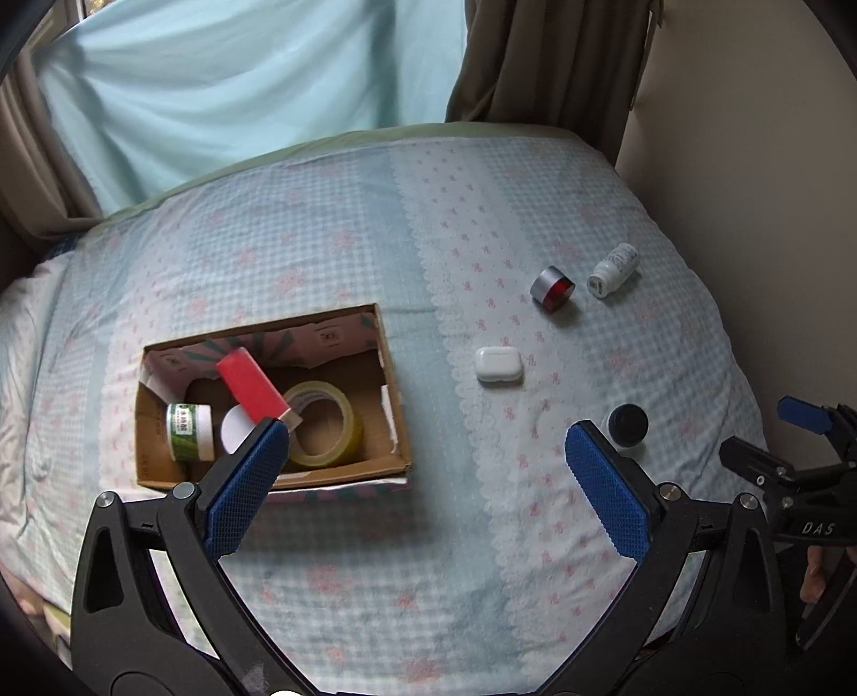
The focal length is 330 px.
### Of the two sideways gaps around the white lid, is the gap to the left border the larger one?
no

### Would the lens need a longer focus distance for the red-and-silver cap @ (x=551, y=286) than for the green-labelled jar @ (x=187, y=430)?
yes

